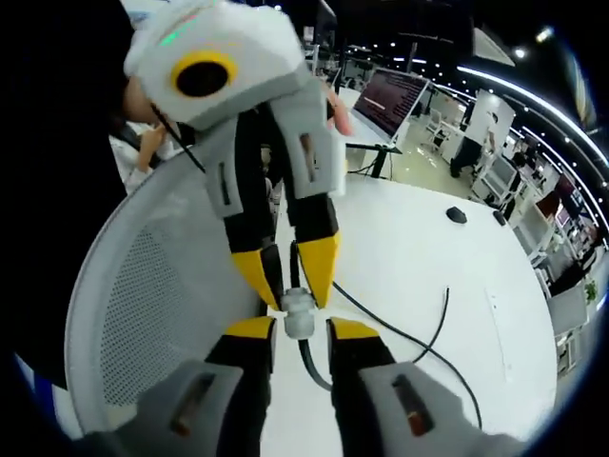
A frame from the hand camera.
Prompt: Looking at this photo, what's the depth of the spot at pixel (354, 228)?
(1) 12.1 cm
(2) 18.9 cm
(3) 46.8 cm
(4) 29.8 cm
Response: (3)

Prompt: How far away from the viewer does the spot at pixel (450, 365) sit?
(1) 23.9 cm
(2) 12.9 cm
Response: (1)

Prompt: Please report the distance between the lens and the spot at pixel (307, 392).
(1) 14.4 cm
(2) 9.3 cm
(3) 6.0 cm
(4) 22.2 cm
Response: (4)

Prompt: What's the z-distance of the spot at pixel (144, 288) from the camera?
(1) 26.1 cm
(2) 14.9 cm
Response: (2)

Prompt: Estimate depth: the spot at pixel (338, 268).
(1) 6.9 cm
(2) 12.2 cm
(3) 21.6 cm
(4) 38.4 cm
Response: (4)

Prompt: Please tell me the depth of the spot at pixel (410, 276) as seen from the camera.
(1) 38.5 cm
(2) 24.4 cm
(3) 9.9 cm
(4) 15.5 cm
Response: (1)

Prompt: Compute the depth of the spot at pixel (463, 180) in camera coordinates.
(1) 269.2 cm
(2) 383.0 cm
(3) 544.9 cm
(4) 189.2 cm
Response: (1)

